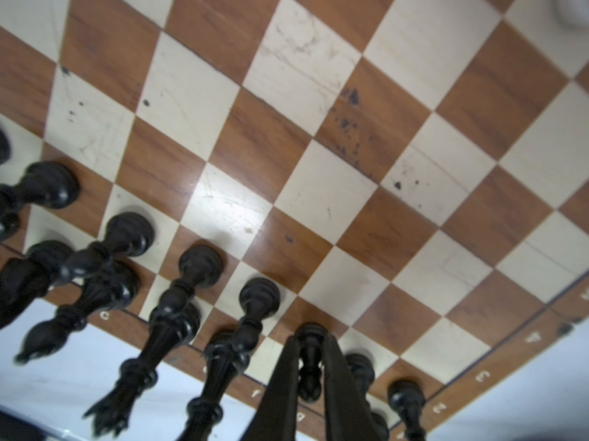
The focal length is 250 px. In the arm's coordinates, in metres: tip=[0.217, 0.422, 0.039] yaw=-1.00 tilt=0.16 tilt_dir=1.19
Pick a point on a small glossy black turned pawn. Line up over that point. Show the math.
Small glossy black turned pawn: pixel (309, 368)
Where the gripper would land: (306, 348)
Error right in the image ≈ 0.001 m
Error up in the image ≈ -0.002 m
Image right, in the arm's axes = (cos(yaw), sin(yaw)) = (cos(-1.00), sin(-1.00)) = (0.540, -0.841)
Image up, in the arm's axes = (-sin(yaw), cos(yaw)) = (0.841, 0.540)
Move = error right · image right + error up · image up = 0.001 · (0.540, -0.841) + (-0.002) · (0.841, 0.540) = (-0.001, -0.002) m
Goal = tip + move = (0.217, 0.422) + (-0.001, -0.002) = (0.216, 0.420) m
Distance to move = √((-0.001)² + (-0.002)²) = 0.002 m
Lined up to begin with (within 0.02 m)? 0.002 < 0.02, so yes
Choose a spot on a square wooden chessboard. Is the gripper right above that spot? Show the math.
Square wooden chessboard: pixel (309, 114)
Where the gripper would land: (306, 348)
Error right in the image ≈ 0.001 m
Error up in the image ≈ 0.079 m
Image right, in the arm's axes = (cos(yaw), sin(yaw)) = (cos(-1.00), sin(-1.00)) = (0.540, -0.841)
Image up, in the arm's axes = (-sin(yaw), cos(yaw)) = (0.841, 0.540)
Move = error right · image right + error up · image up = 0.001 · (0.540, -0.841) + 0.079 · (0.841, 0.540) = (0.067, 0.042) m
Goal = tip + move = (0.217, 0.422) + (0.067, 0.042) = (0.284, 0.464) m
Distance to move = √(0.067² + 0.042²) = 0.079 m
Lined up (within 0.02 m)? 0.079 ≥ 0.02, so no
